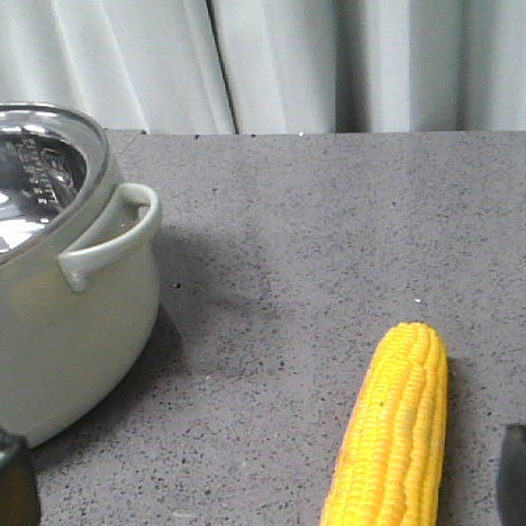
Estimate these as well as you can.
### The pot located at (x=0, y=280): still ahead of the fingertips after they advance 90mm in the direction they face?
[1] Yes
[2] No
[1] Yes

### Which way is the pot from the gripper, left or right?
[1] right
[2] left
[2] left

